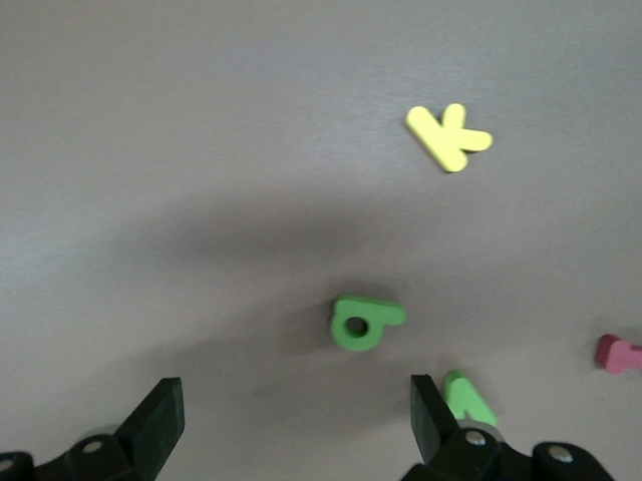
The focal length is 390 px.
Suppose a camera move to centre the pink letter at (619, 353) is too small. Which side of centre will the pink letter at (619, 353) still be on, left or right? right
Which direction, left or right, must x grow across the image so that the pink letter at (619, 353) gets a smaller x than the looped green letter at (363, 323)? left
